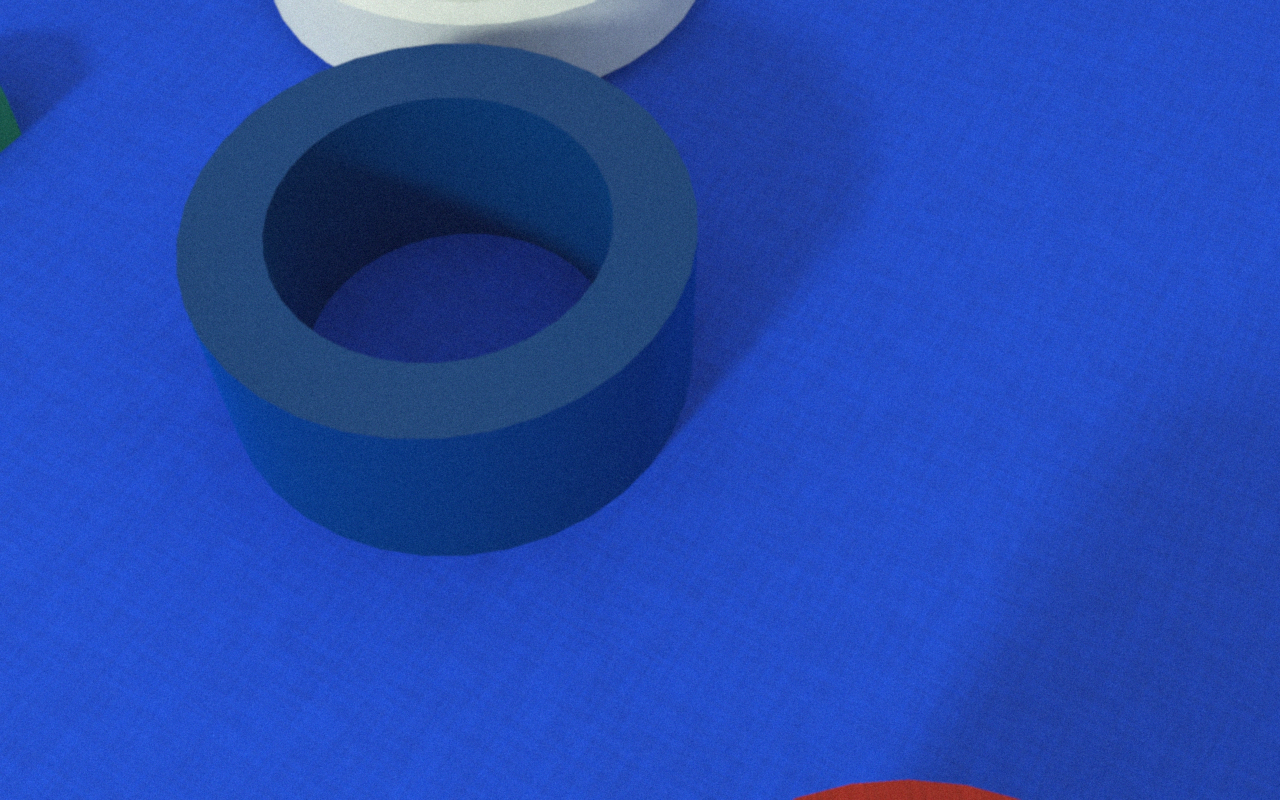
In this photo, of the spot at pixel 249,109 and the spot at pixel 664,262, the one closer to the camera is the spot at pixel 664,262.
The distance between the lens and the spot at pixel 666,520 is 33.3 centimetres.
Measured point to point, the spot at pixel 664,262 and the spot at pixel 257,449 are 9.8 centimetres apart.
Taking depth into account, the spot at pixel 183,231 and the spot at pixel 107,720 are 10.5 centimetres apart.
The distance from the camera to the spot at pixel 183,231 is 31.9 centimetres.
The spot at pixel 107,720 appears at a camera distance of 30.7 centimetres.
The 3D distance between the spot at pixel 905,392 and the spot at pixel 249,109 comes to 19.6 centimetres.
